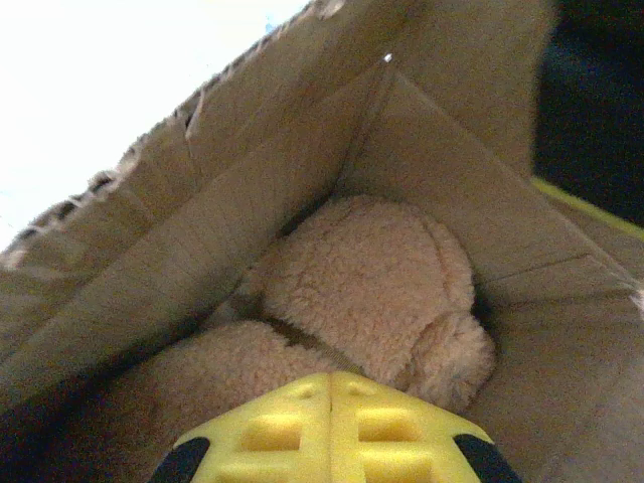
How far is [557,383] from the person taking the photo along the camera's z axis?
0.147 metres

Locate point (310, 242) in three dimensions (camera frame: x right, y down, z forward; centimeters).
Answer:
(-0.7, 0.0, 19.4)

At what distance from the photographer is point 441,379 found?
0.573 feet

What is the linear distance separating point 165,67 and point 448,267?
30.2cm

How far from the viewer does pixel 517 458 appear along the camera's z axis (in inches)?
5.32

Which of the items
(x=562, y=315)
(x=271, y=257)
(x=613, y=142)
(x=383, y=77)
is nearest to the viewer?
(x=613, y=142)

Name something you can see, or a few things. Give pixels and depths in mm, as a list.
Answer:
- tan plush bear [371, 292]: 183 mm

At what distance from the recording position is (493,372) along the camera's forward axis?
7.14 inches

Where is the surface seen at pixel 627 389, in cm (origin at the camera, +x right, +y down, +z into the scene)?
(9.8, 4.8, 12.6)

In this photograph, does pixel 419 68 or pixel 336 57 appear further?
pixel 419 68

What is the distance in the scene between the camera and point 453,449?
6.0 centimetres

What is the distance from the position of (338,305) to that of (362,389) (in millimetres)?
101

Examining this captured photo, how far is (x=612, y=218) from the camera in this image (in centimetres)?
9.5

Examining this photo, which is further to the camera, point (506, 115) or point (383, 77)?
point (383, 77)

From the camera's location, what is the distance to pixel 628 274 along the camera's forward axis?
0.140 meters

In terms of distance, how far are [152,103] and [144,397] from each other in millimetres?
259

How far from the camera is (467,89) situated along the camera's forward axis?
0.128m

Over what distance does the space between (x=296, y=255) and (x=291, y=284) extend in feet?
0.049
